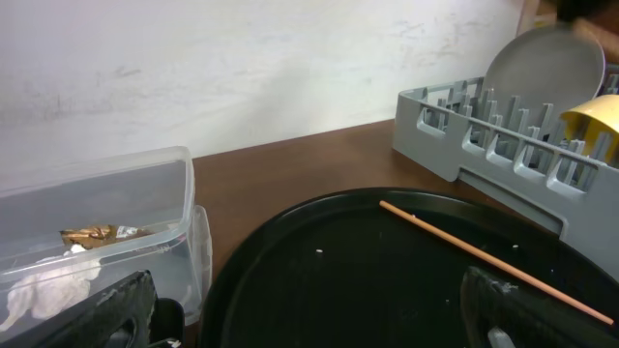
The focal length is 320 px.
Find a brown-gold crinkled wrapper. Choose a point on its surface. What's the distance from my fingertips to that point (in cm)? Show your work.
Where the fingertips would meet: pixel (307, 285), depth ~ 9.5 cm
Brown-gold crinkled wrapper: pixel (98, 236), depth ~ 37.0 cm
Forward = object depth - fingertip depth = 37.0 - 9.5 = 27.5 cm
Right of the fingertips ~ -25.2 cm
Down from the fingertips ~ 3.9 cm
Distance = sqrt(forward**2 + right**2 + down**2) = sqrt(27.5**2 + (-25.2)**2 + 3.9**2) = 37.5 cm
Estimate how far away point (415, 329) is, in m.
0.271
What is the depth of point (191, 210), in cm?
27.4
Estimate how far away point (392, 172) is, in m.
0.520
